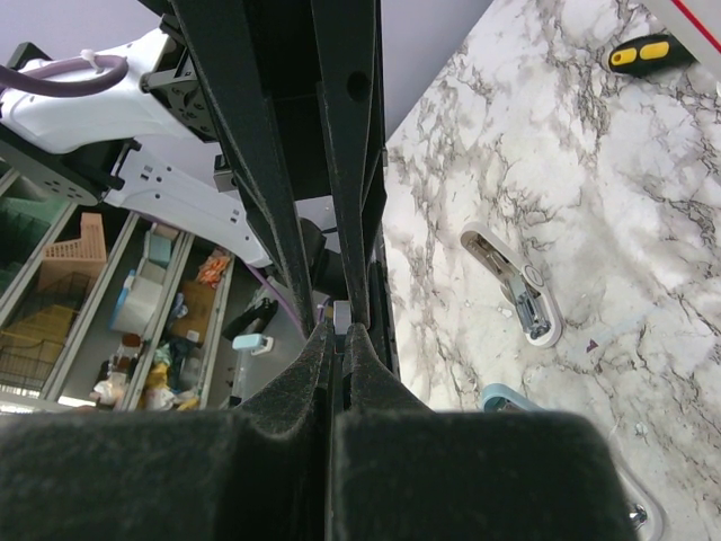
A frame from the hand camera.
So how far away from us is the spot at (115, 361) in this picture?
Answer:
218.2 centimeters.
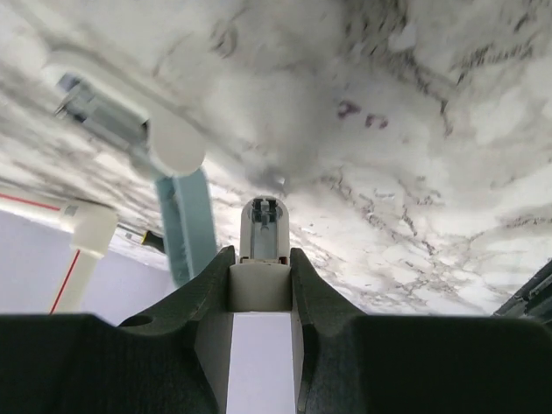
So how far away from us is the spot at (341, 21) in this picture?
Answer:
8.8 centimeters.
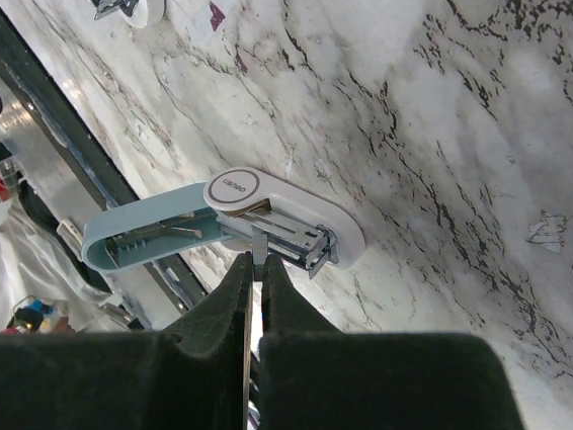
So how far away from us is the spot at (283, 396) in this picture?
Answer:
3.0 centimeters.
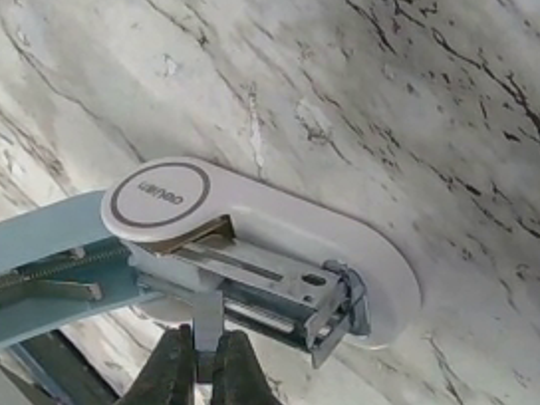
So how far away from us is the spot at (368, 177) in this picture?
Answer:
13.7 centimeters.
